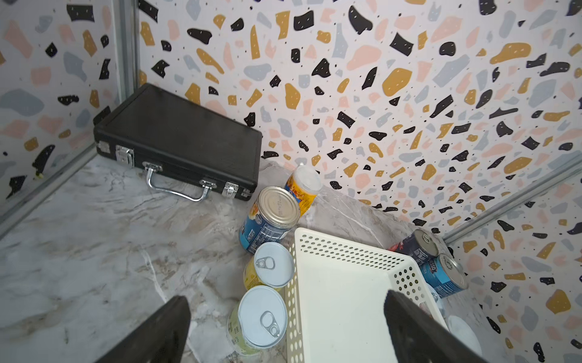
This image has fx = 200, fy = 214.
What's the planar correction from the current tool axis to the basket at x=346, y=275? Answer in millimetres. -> 138mm to the right, then 296mm down
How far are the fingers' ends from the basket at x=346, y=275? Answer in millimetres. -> 429mm
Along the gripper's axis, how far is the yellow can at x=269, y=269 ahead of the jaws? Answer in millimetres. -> 180mm
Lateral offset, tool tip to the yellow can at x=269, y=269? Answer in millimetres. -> 28mm to the left
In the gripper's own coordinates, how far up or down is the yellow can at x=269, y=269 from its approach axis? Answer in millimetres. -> 172mm down
